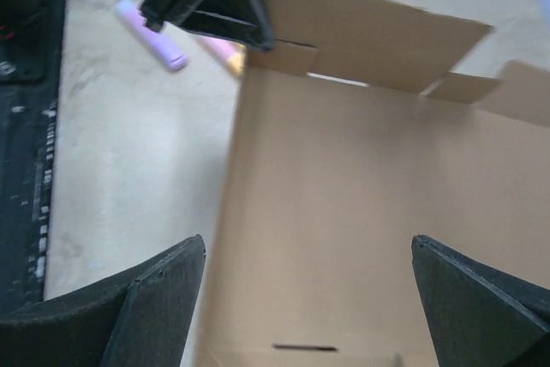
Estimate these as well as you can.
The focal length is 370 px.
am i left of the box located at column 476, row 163 Yes
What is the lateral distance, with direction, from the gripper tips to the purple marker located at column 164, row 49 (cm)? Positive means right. -17.8
